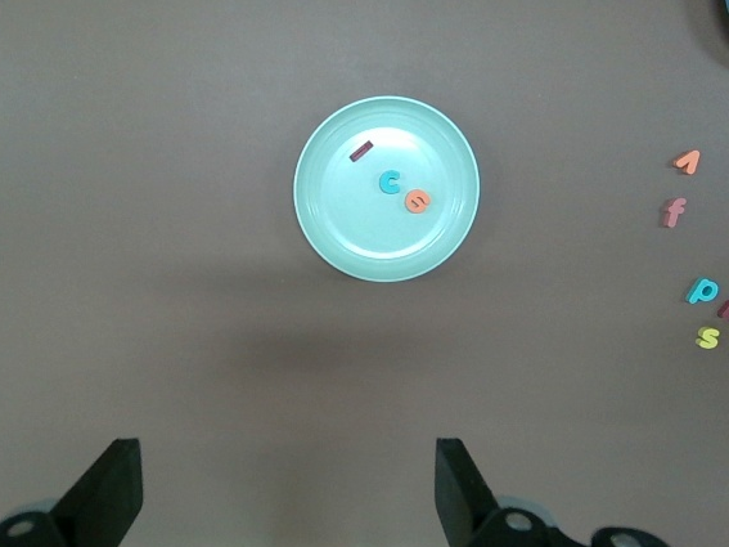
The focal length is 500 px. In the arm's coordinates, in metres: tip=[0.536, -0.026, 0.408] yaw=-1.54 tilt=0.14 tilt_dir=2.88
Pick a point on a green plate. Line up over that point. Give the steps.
Green plate: at (324, 224)
Spot straight below the gripper: (327, 236)
Offset right in the image: about -0.003 m
Offset up in the image: about 0.014 m
Image right, in the arm's axes = (cos(yaw), sin(yaw)) = (cos(-1.54), sin(-1.54)) = (0.031, -1.000)
Image up, in the arm's axes = (-sin(yaw), cos(yaw)) = (1.000, 0.031)
Move = offset right * image right + offset up * image up = -0.003 * (0.031, -1.000) + 0.014 * (1.000, 0.031) = (0.014, 0.003) m
Goal = tip + move = (0.536, -0.026) + (0.014, 0.003) = (0.550, -0.023) m
Length of the move = sqrt(0.014^2 + 0.003^2) = 0.014 m
Lined up before moving (within 0.02 m)? 0.014 < 0.02, so yes
